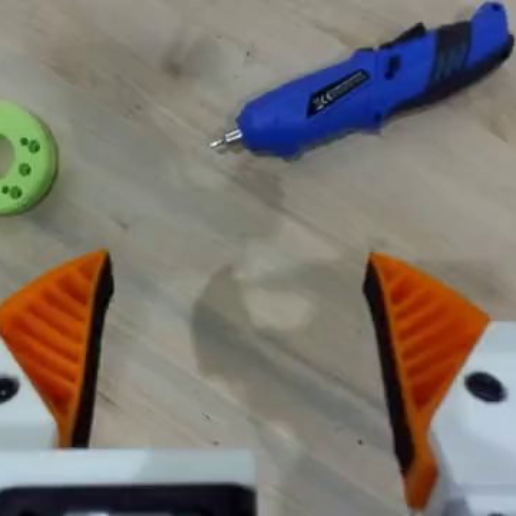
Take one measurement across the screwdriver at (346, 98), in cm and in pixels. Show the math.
Actual size ~ 20.3 cm
Opposite edges: (241, 145), (506, 27)
Size in pixels = sqrt((506 - 241)**2 + (145 - 27)**2) = 290 px
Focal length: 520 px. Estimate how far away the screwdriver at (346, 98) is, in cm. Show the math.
Depth = focal length * actual size / size in pixels = 520 * 20.3 / 290 = 36.4 cm
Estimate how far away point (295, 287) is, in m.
0.412
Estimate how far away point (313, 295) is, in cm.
41.1
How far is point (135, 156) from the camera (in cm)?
42.2
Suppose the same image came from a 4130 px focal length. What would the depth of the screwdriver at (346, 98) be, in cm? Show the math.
Depth = focal length * actual size / size in pixels = 4130 * 20.3 / 290 = 289.1 cm
